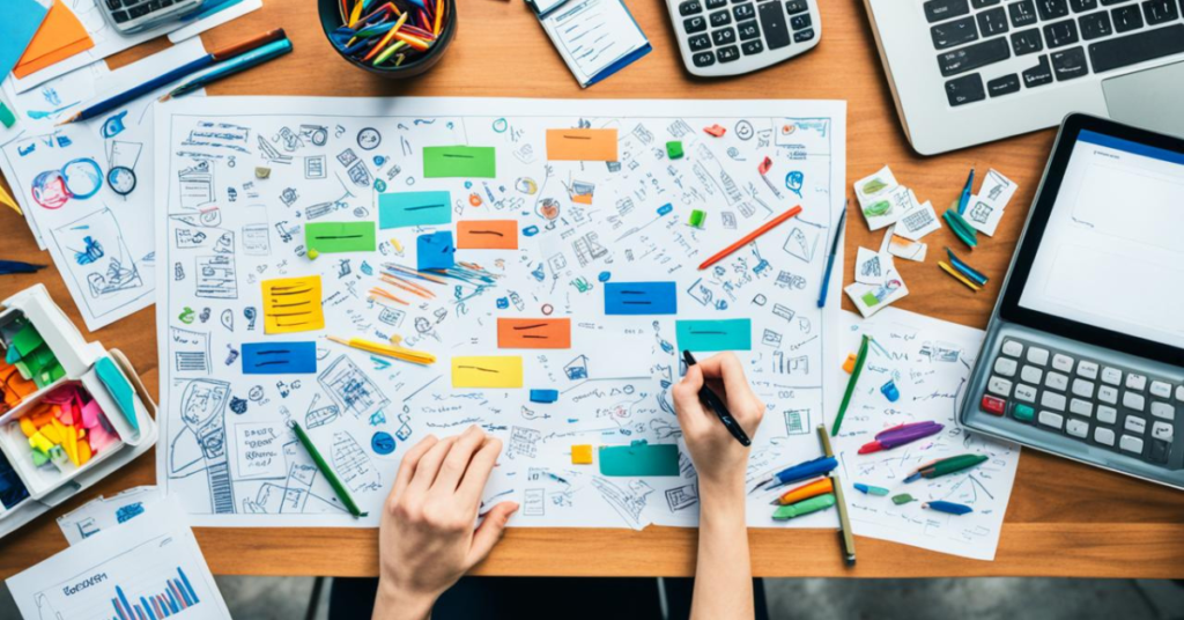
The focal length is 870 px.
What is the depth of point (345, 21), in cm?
95.8
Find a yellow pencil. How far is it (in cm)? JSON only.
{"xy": [387, 349], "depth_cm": 102.8}
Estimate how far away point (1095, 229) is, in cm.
98.6
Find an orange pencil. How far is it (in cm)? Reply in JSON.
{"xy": [750, 237], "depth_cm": 103.1}
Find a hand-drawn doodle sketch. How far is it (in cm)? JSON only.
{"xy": [474, 293], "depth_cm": 102.8}
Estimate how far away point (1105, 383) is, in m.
0.996
